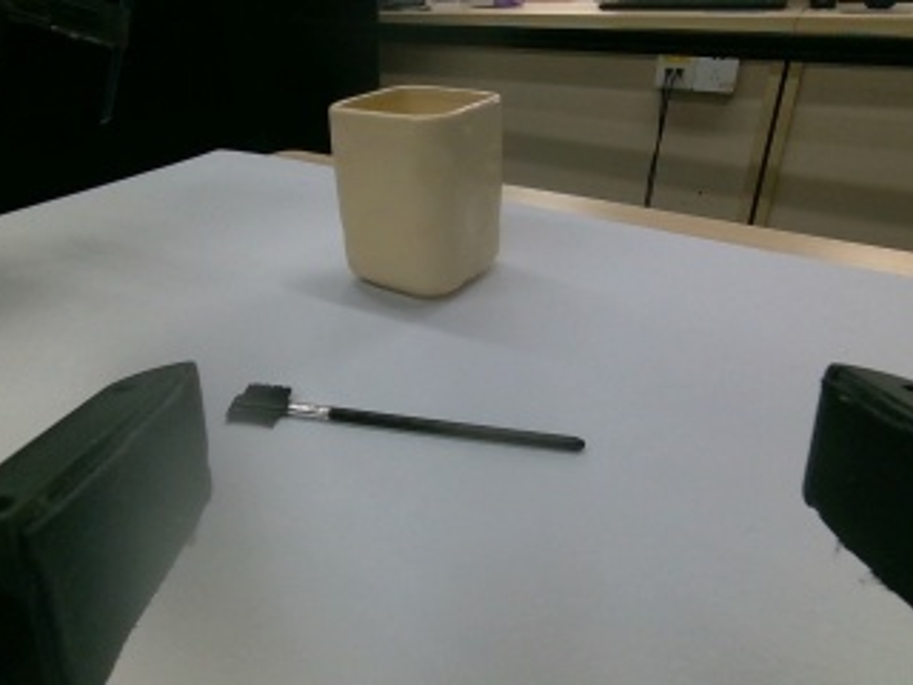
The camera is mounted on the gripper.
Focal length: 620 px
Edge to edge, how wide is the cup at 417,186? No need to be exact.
about 10 cm
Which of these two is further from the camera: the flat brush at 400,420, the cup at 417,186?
the cup
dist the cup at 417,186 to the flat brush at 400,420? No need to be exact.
about 13 cm
